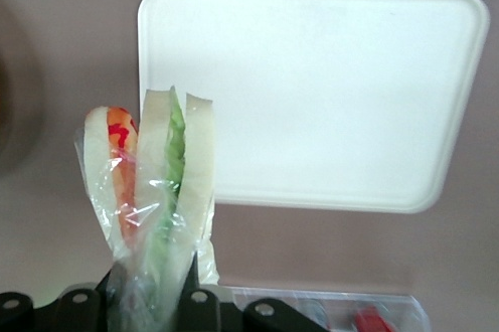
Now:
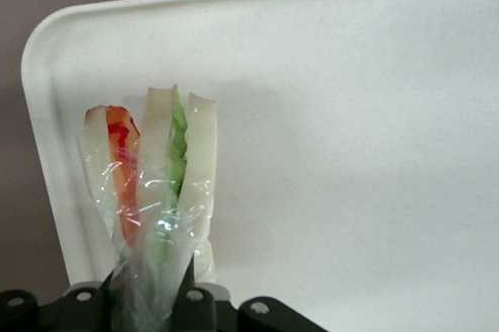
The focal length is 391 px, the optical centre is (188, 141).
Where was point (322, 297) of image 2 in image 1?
[258, 141]
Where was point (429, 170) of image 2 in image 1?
[312, 84]
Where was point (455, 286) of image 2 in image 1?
[320, 143]
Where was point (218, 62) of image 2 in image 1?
[224, 21]
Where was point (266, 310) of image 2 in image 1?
on the gripper
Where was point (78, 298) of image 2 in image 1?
on the gripper
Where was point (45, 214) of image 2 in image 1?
[132, 84]
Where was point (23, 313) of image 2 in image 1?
on the gripper
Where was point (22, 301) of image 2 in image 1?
on the gripper
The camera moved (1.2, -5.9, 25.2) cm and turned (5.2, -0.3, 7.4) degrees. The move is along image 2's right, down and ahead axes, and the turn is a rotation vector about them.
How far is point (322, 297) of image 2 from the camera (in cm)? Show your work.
Match in image 1: (258, 141)
Lens distortion: small
Corrected for the turn = (258, 141) rotated by (-5.2, 0.3, -7.4) degrees = (262, 167)
Disparity in y = 167 − 297 = -130 px
Pixels from centre = 167 − 141 = 26 px
Depth = (focal length × move down − pixels from centre × move ahead) ÷ disparity = (391 × (-5.9) − 26 × 25.2) ÷ (-130) = (-2306.9 − 655.2) ÷ (-130) = -2962.1 ÷ (-130) = 22.8 cm
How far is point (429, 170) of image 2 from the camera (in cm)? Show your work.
Match in image 1: (312, 84)
Lens distortion: small
Corrected for the turn = (312, 84) rotated by (-5.2, 0.3, -7.4) degrees = (307, 104)
Disparity in x = 307 − 429 = -122 px
Pixels from centre = 307 − 188 = 119 px
Depth = (focal length × move right − pixels from centre × move ahead) ÷ disparity = (391 × 1.2 − 119 × 25.2) ÷ (-122) = (469.2 − 2998.8) ÷ (-122) = -2529.6 ÷ (-122) = 20.7 cm
